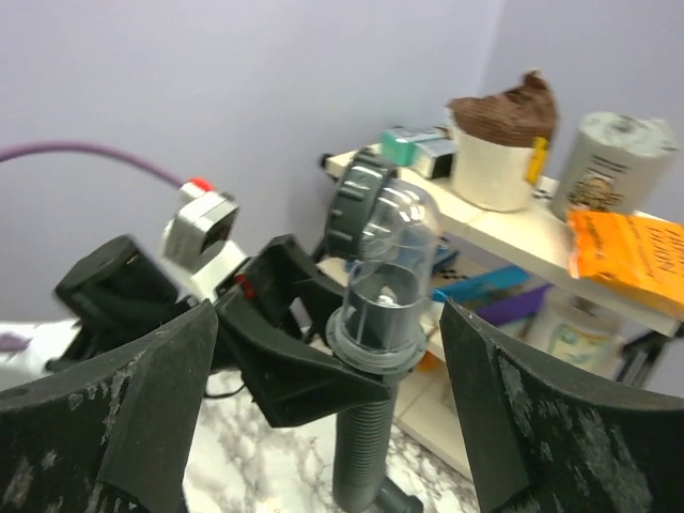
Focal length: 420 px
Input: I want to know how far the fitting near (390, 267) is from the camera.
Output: 23.5 cm
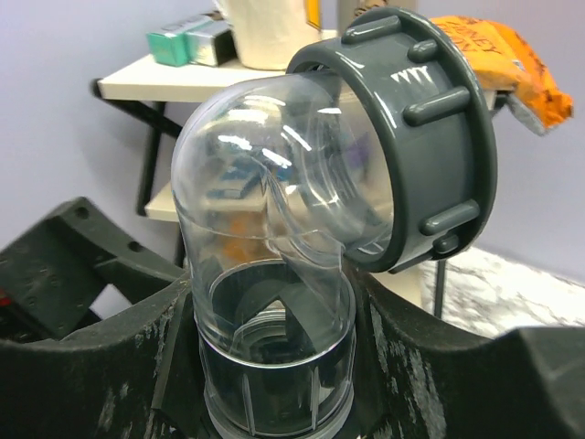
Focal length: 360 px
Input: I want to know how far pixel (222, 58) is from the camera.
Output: 47.5 cm
